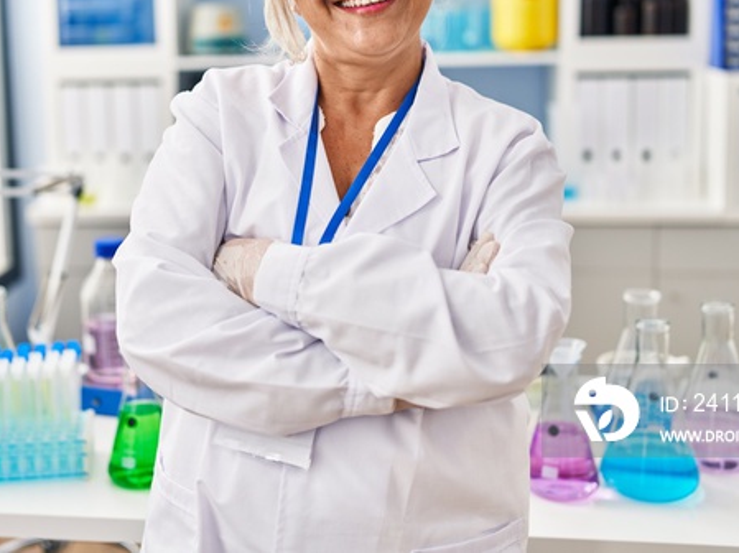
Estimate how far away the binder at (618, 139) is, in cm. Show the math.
Endpoints: (617, 77), (618, 202)
Physical span: about 39.5 cm
Span in pixels = sqrt((618 - 617)^2 + (202 - 77)^2) = 125 px
Focal length: about 1010 px
Distance = focal length * physical span / span in pixels = 1010 * 39.5 / 125 = 319.2 cm
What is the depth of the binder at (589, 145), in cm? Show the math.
Endpoints: (591, 75), (589, 200)
Physical span: about 39.4 cm
Span in pixels = sqrt((591 - 589)^2 + (200 - 75)^2) = 125 px
Distance = focal length * physical span / span in pixels = 1010 * 39.4 / 125 = 318.4 cm
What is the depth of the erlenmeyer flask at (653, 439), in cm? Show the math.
Endpoints: (639, 321), (677, 501)
Physical span: about 25.9 cm
Span in pixels = sqrt((677 - 639)^2 + (501 - 321)^2) = 184 px
Distance = focal length * physical span / span in pixels = 1010 * 25.9 / 184 = 142.2 cm
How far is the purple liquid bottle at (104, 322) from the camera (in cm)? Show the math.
Endpoints: (100, 238), (103, 388)
Physical span: about 27.4 cm
Span in pixels = sqrt((103 - 100)^2 + (388 - 238)^2) = 150 px
Distance = focal length * physical span / span in pixels = 1010 * 27.4 / 150 = 184.5 cm
